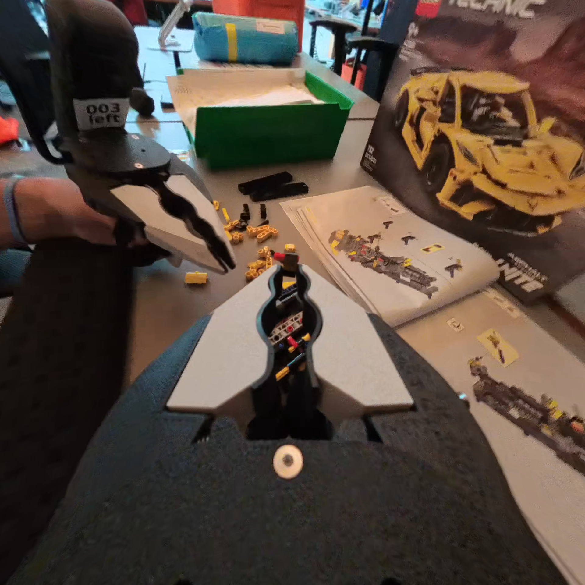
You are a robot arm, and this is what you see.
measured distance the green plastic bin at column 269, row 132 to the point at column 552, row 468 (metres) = 0.55
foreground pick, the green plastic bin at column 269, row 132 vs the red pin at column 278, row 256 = red pin
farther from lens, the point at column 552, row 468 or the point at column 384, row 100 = point at column 384, row 100
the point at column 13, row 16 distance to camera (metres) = 0.87
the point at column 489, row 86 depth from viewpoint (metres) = 0.29
